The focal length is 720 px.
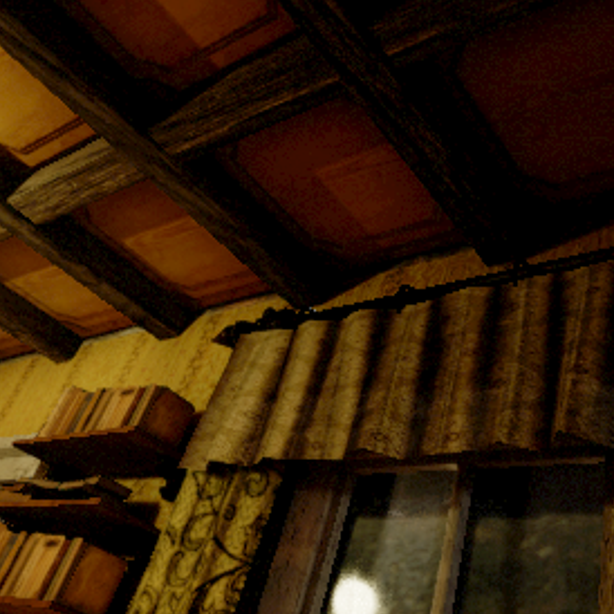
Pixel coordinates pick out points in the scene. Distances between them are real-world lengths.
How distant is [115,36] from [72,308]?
1.80 metres

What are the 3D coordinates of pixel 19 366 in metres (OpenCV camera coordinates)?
(-1.54, 0.31, 4.22)

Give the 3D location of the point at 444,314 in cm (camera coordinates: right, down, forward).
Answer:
(38, 2, 193)

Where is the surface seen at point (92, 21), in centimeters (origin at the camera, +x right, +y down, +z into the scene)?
(-59, -81, 208)

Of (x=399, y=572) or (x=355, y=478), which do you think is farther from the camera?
(x=355, y=478)

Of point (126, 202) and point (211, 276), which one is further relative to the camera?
point (211, 276)

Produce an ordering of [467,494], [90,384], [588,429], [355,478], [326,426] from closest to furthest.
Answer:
[588,429] < [467,494] < [326,426] < [355,478] < [90,384]

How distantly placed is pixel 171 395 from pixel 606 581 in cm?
161

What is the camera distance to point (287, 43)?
1.92m

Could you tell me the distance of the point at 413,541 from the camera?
1909mm

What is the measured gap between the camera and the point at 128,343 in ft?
11.6

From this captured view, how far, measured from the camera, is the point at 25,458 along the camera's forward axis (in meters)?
3.49

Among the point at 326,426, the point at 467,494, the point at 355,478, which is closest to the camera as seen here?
the point at 467,494

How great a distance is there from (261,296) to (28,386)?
1.62 m

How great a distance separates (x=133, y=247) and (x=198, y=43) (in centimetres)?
117

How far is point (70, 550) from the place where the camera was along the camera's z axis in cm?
237

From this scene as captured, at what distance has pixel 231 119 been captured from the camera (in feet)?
6.78

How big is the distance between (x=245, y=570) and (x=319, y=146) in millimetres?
1226

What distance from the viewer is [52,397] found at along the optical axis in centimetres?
370

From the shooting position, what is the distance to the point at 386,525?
2.00 m

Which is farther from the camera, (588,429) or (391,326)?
(391,326)

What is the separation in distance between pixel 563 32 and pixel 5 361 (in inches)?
146

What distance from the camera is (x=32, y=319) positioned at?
12.2 ft
